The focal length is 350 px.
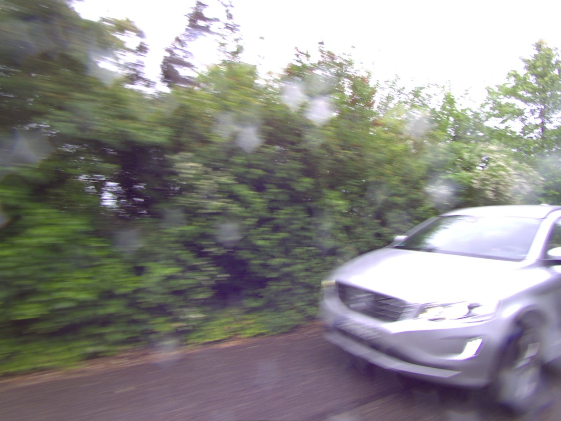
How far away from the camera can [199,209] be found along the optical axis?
416 centimetres

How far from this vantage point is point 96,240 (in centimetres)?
373

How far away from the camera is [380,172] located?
19.1 feet

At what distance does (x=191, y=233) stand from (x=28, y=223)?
1667mm

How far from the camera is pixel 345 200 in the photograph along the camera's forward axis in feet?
18.2

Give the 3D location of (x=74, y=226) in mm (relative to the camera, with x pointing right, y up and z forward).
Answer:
(-2108, -161, 3442)

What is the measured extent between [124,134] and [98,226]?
109cm

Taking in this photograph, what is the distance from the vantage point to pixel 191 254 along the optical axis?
4224mm

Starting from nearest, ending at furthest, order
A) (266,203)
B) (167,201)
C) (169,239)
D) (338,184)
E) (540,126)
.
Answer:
1. (169,239)
2. (167,201)
3. (266,203)
4. (338,184)
5. (540,126)

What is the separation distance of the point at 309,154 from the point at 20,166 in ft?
11.4

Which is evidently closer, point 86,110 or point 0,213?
point 0,213

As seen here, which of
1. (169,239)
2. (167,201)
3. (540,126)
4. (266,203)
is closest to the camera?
(169,239)

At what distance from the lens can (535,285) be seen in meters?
3.09

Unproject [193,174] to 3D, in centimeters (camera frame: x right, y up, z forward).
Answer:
(-108, 43, 424)

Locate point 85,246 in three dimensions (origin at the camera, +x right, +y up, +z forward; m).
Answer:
(-2.13, -0.38, 3.67)

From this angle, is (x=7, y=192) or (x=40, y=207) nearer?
(x=7, y=192)

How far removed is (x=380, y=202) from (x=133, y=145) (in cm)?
391

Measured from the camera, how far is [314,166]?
16.8ft

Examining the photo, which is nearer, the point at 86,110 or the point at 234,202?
the point at 86,110

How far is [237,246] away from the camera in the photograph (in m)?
4.45

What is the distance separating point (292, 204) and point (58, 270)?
3035 millimetres

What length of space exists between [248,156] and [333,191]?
151 cm

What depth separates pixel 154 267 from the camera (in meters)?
3.86
